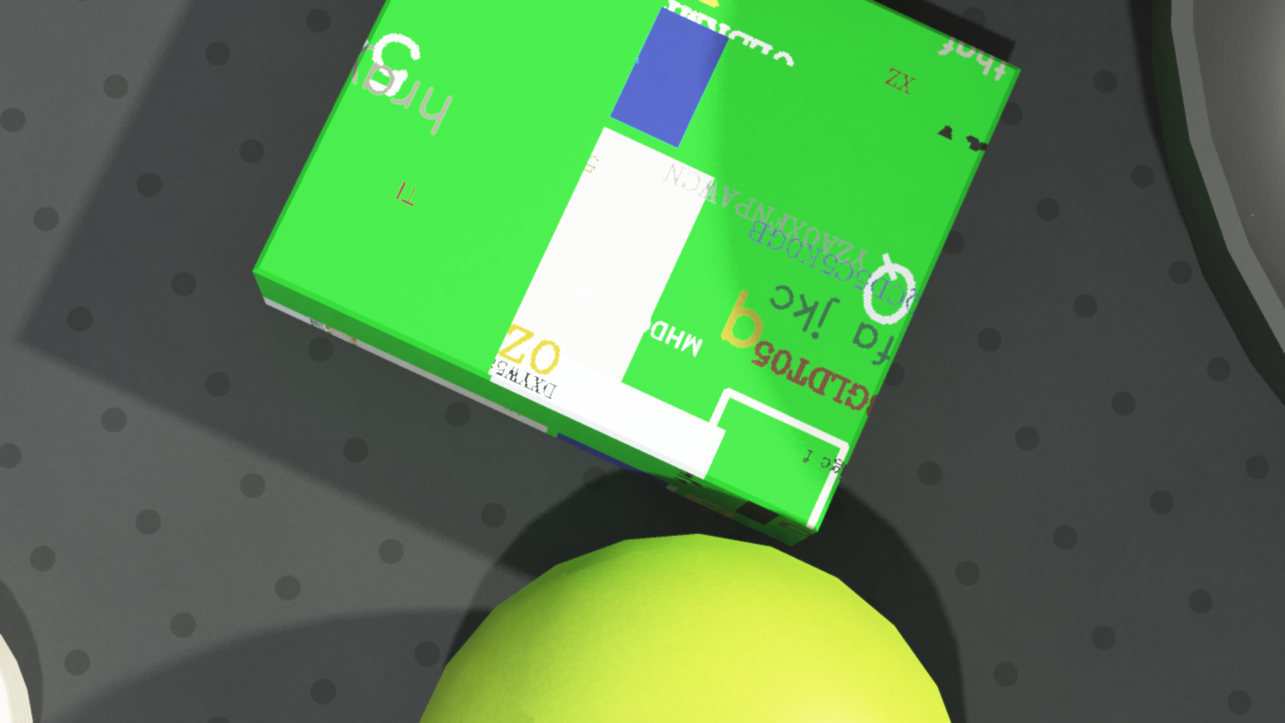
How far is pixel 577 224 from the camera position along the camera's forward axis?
1.200 feet

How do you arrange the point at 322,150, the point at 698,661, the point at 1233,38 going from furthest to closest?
the point at 1233,38
the point at 322,150
the point at 698,661

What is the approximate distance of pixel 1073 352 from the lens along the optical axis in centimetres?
39.9

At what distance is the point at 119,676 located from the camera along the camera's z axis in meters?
0.379

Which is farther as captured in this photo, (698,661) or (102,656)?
(102,656)

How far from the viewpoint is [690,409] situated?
0.363 metres

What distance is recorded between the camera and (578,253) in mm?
365

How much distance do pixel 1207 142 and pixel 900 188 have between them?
0.056m

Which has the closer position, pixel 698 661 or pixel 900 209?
pixel 698 661

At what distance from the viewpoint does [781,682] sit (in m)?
0.318

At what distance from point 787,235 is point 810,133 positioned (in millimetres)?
16

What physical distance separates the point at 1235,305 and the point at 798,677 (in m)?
0.080

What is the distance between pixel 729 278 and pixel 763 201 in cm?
1.3

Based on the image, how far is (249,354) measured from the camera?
1.274 ft

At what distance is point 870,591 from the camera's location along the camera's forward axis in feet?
1.281

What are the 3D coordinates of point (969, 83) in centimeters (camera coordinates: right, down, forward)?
(5.0, -4.3, 37.4)

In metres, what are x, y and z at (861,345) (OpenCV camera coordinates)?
(0.033, -0.002, 0.366)

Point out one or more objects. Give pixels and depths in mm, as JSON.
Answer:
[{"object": "box", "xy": [645, 223], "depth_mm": 367}]
